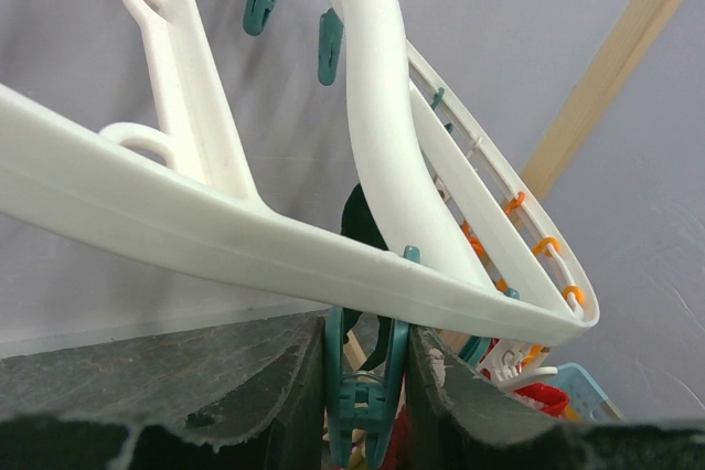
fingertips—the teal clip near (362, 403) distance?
1.0 inches
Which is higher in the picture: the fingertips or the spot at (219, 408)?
the fingertips
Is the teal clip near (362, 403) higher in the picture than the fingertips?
no
